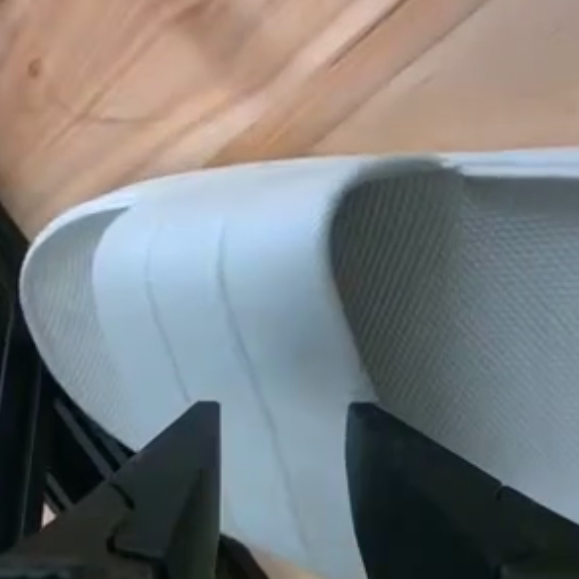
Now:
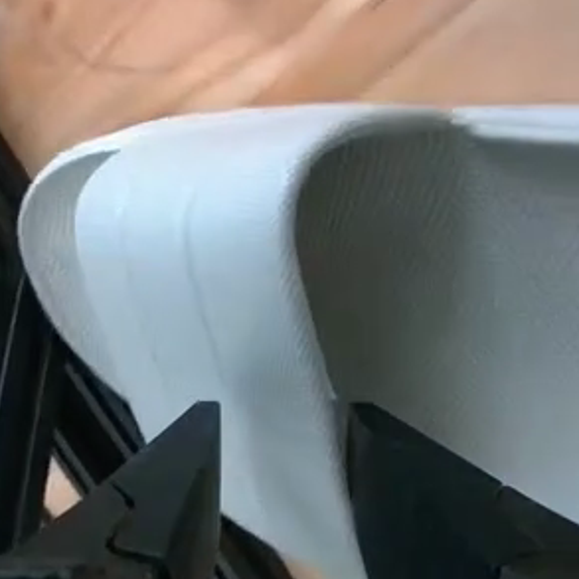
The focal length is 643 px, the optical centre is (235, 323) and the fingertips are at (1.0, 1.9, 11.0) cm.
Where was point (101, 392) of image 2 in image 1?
[90, 425]
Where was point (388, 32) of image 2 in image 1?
[347, 84]
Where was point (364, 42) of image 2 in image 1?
[326, 92]
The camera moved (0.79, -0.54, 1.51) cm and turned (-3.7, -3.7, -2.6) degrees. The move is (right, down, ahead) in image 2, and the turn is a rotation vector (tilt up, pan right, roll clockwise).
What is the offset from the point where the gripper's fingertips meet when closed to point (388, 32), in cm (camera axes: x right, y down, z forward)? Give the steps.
Match in image 1: (347, 84)
Lens distortion: small
Without the rotation = (347, 84) rotated by (3.7, 3.7, 2.6) degrees = (406, 38)
Shift in x = 406 - 388 = 18 px
Pixels from centre = 406 - 235 = 171 px
Depth = (focal length * move right - pixels from centre * move ahead) / shift = (643 * 0.79 - 171 * 1.51) / 18 = (507.97 - 258.21) / 18 = 249.76 / 18 = 13.9 cm
Right of the camera = (x - centre x) * depth / focal length = (388 - 235) * 13.9 / 643 = 3.3 cm
Down from the camera = (y - centre y) * depth / focal length = (32 - 323) * 13.9 / 643 = -6.3 cm
Offset = (right, down, depth) - fingertips = (3.3, -6.3, 13.9) - (1.0, 1.9, 11.0) = (2.3, -8.2, 2.9) cm
If I closed now, would that point be between the fingertips? no
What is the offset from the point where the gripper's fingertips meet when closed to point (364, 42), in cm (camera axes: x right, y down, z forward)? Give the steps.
Match in image 1: (326, 92)
Lens distortion: small
Without the rotation = (326, 92) rotated by (3.7, 3.7, 2.6) degrees = (384, 46)
Shift in x = 384 - 364 = 20 px
Pixels from centre = 384 - 235 = 149 px
Depth = (focal length * move right - pixels from centre * move ahead) / shift = (643 * 0.79 - 149 * 1.51) / 20 = (507.97 - 224.99) / 20 = 282.98 / 20 = 14.1 cm
Right of the camera = (x - centre x) * depth / focal length = (364 - 235) * 14.1 / 643 = 2.8 cm
Down from the camera = (y - centre y) * depth / focal length = (42 - 323) * 14.1 / 643 = -6.2 cm
Offset = (right, down, depth) - fingertips = (2.8, -6.2, 14.1) - (1.0, 1.9, 11.0) = (1.8, -8.1, 3.1) cm
If I closed now, would that point be between the fingertips? no
